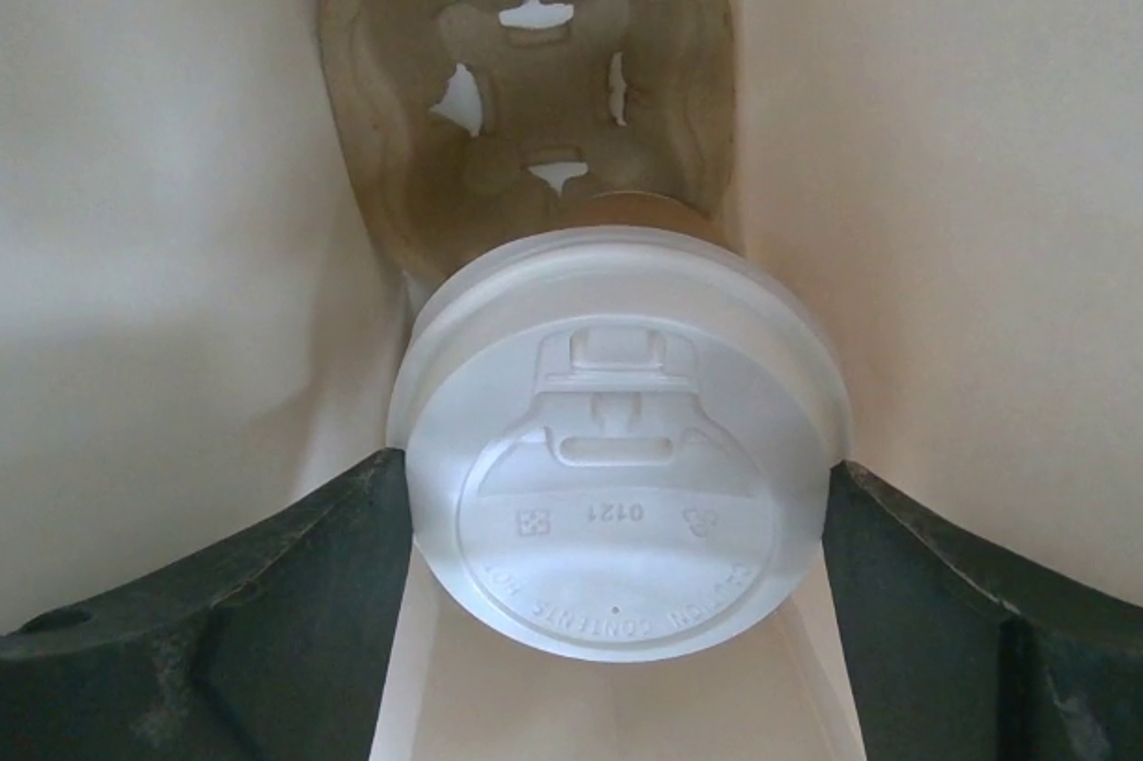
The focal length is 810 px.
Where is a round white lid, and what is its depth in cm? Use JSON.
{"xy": [618, 422], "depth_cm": 13.0}
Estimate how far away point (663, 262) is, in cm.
12.7
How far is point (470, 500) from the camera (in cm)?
13.3
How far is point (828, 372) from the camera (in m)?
0.134
